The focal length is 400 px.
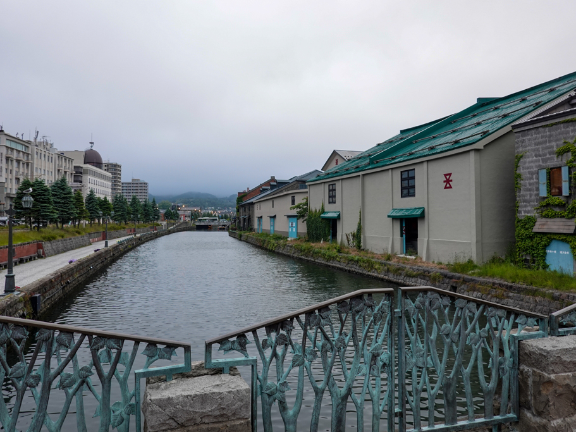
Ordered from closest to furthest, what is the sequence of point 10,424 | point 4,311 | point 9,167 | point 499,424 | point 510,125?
point 10,424
point 499,424
point 4,311
point 510,125
point 9,167

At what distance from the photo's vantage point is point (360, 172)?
30294 mm

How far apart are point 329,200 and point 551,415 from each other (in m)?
32.3

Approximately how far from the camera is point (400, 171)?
25865 mm

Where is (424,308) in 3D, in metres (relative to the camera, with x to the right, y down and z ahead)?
(1.43, 0.96, 4.13)

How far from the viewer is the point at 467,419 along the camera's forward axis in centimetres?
425

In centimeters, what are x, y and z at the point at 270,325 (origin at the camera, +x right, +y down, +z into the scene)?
(-15, 100, 367)

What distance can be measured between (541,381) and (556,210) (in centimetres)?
1474

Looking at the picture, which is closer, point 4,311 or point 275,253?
point 4,311

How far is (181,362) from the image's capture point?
7.82 metres

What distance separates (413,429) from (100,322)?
43.5 ft

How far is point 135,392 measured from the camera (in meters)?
3.54

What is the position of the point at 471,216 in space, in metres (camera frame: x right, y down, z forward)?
(9.15, 0.00, 19.61)

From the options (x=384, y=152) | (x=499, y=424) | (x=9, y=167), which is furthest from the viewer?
(x=9, y=167)

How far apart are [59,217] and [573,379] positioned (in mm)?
52967

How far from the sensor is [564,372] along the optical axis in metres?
3.84

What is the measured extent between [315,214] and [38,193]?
2755 centimetres

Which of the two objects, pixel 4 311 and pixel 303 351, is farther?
pixel 4 311

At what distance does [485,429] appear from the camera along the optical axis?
167 inches

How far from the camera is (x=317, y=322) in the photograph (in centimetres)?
381

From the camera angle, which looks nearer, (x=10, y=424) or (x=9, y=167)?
(x=10, y=424)

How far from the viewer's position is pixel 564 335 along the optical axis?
4.25 metres

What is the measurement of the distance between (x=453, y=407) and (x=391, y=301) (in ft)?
4.23
